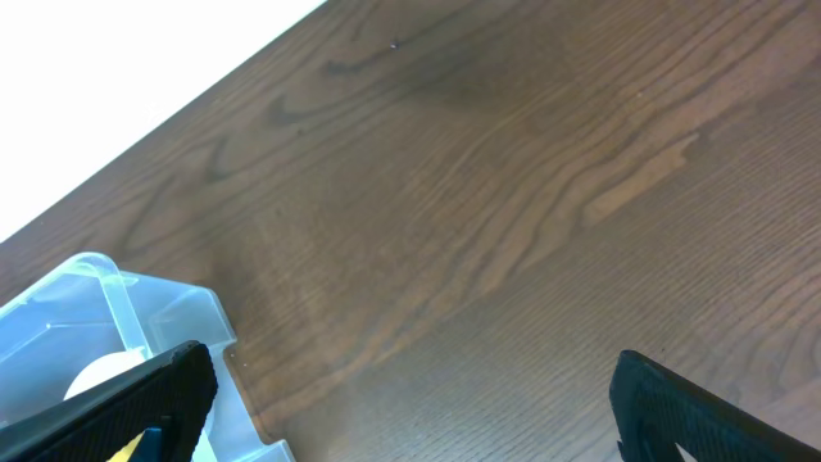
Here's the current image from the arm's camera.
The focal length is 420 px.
### Horizontal alignment with the container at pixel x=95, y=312 requires moving which way, left or right?
Left

### Robot, how far forward along the approach axis is the container from your fingertips?
22.5 cm

